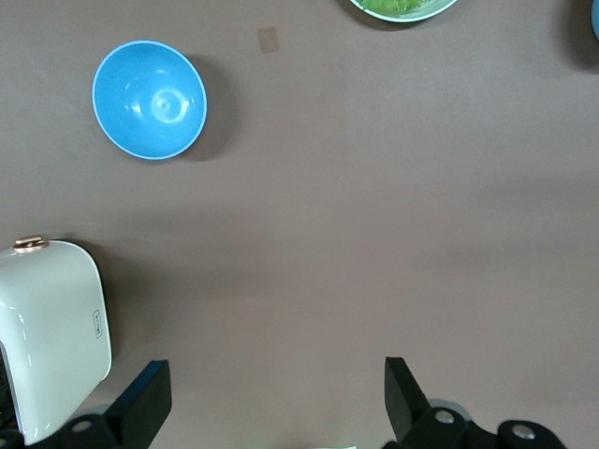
gripper-frame in-plane TCP move to the blue bowl at (148,93) (cm; use signs: + is right and down) = [-18.9, -21.0]
the blue bowl at (148,93) distance from lens (cm) = 46.6
